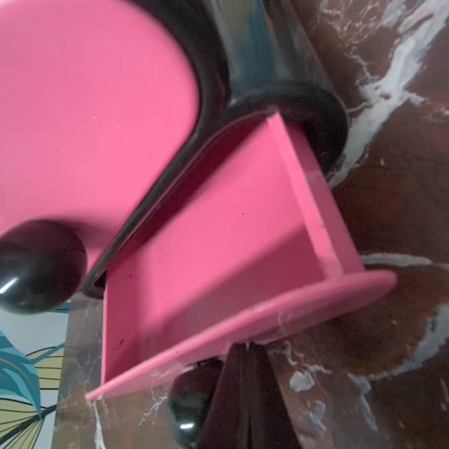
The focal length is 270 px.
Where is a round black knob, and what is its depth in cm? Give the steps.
Position in the image: (34, 267)
Opposite edges: (10, 230), (59, 305)
Apparent size = sqrt((59 - 10)**2 + (305 - 230)**2) = 90 px
Physical size ~ 2.8 cm
Distance = focal length * physical size / apparent size = 270 * 2.8 / 90 = 8.4 cm
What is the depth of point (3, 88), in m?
0.060
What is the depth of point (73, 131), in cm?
7.2
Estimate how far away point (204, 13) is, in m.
0.060
